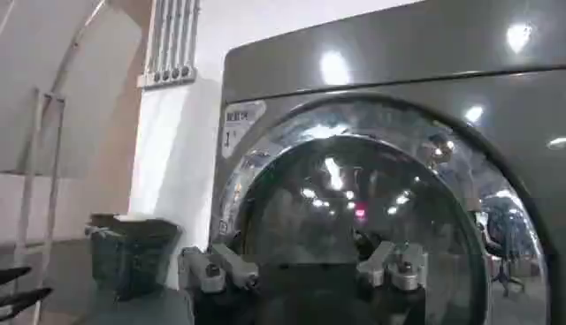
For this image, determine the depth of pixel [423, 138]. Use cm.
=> 45.6 cm
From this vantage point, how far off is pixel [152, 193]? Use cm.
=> 210.1 cm
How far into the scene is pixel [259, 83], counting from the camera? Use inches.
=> 25.8 in
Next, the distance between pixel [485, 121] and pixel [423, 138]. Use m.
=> 0.090 m
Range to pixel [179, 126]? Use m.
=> 2.068 m
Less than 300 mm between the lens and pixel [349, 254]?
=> no
